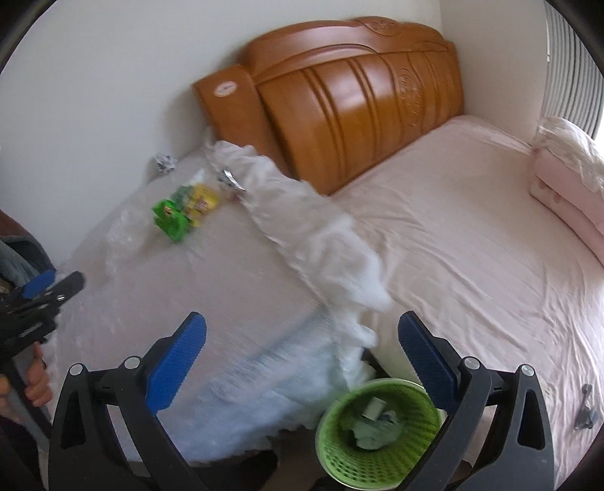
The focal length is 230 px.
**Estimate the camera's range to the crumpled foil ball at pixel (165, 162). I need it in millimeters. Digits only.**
524

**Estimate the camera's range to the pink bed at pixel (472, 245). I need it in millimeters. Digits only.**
556

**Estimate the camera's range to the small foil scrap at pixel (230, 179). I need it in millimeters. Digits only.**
341

